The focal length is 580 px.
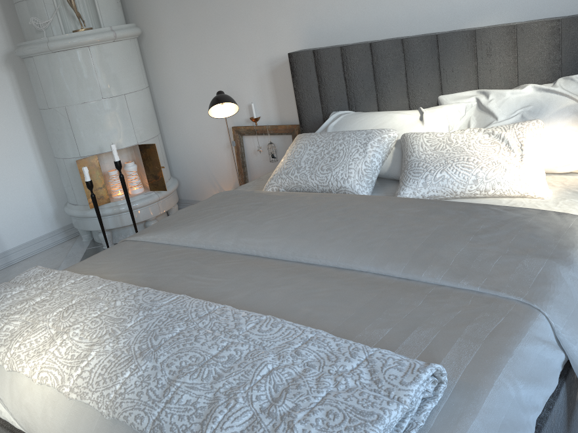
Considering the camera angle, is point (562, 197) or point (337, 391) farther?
point (562, 197)

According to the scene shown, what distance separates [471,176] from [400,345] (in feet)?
3.08

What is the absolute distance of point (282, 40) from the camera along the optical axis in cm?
326

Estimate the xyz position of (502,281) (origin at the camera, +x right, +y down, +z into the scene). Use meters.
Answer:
(0.52, 0.16, 1.41)

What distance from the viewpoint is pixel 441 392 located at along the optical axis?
3.51ft

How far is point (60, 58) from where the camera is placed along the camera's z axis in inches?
134

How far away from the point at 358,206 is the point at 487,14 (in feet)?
4.07

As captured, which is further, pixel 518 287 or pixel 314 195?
pixel 314 195

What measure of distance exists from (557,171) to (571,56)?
1.62ft

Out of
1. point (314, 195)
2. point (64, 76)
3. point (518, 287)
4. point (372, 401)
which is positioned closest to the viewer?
point (372, 401)

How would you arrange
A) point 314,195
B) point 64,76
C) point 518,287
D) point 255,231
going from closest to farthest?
point 518,287, point 255,231, point 314,195, point 64,76

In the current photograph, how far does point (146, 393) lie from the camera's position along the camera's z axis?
1.17 metres

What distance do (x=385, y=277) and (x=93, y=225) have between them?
266 centimetres

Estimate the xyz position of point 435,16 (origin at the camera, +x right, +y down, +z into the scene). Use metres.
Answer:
(0.68, -0.92, 2.69)

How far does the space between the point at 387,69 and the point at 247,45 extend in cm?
102

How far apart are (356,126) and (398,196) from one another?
0.69m

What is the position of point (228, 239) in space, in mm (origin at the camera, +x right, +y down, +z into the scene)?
(-198, 77, 1921)

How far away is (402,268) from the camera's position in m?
1.53

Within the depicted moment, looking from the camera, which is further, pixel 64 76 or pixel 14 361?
pixel 64 76

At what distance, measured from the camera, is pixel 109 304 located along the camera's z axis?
1.53 meters

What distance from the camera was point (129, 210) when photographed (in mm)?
3481

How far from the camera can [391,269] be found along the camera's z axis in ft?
5.06

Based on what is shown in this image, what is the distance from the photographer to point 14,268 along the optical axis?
149 inches
